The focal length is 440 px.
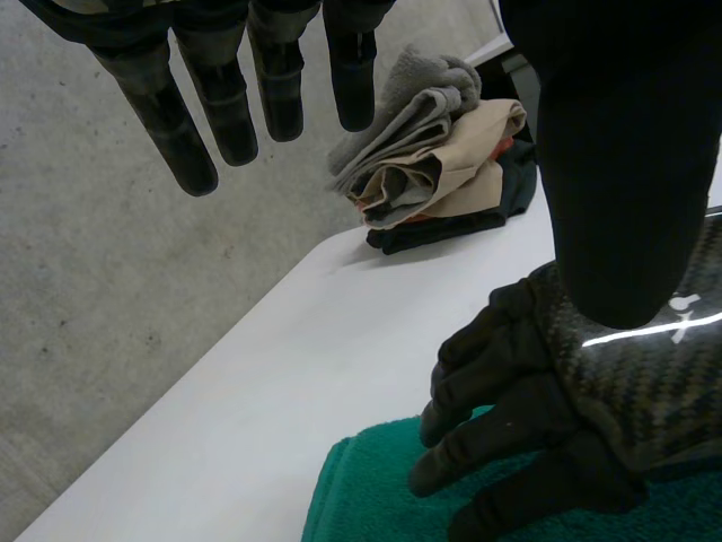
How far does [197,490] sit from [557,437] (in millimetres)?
351

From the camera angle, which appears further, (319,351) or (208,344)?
(208,344)

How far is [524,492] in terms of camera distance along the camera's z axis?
0.163 m

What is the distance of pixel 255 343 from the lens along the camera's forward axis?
647 mm

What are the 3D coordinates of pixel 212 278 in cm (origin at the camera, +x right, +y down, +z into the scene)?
(-25.8, 0.6, 76.5)

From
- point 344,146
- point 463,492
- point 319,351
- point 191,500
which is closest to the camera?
point 463,492

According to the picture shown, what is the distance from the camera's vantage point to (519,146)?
24.55 inches

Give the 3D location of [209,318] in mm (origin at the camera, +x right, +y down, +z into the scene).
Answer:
(-257, 74, 745)

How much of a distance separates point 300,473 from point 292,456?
0.99 inches

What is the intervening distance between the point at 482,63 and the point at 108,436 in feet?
5.368

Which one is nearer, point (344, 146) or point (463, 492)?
point (463, 492)

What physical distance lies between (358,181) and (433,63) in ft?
0.576

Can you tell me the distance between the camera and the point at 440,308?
46.1cm

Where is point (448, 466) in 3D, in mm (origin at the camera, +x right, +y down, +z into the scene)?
(35, 78, 179)

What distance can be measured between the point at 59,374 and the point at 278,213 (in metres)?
0.479

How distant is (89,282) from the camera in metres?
0.611

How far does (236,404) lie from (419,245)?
0.328 m

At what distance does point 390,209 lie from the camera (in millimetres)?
591

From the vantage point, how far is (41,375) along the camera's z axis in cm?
54.9

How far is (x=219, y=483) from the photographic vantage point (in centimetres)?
39.0

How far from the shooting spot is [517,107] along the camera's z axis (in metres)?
0.582

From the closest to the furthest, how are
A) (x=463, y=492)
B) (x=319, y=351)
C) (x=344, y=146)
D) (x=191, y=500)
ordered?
(x=463, y=492), (x=191, y=500), (x=319, y=351), (x=344, y=146)

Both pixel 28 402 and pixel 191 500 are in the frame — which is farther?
pixel 28 402
